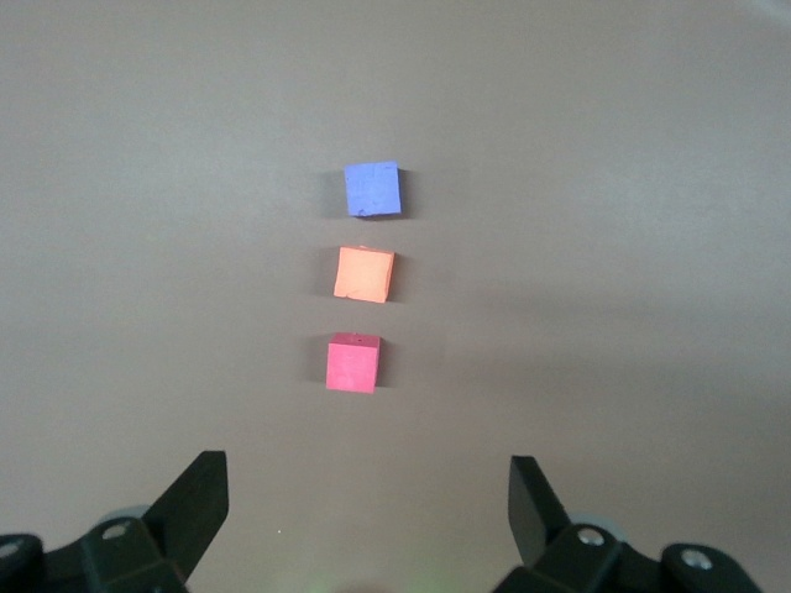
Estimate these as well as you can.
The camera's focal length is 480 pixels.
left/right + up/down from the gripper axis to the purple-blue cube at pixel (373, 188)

0.8in left; 6.3in up

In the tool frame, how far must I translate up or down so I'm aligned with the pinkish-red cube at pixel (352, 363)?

2.0in down

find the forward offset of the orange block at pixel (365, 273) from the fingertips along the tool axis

16.4in

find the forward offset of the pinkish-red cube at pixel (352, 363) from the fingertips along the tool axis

16.8in

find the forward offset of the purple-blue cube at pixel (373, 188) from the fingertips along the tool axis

16.2in

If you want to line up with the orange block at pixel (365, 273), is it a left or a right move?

left

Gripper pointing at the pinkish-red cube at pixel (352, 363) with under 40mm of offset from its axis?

no

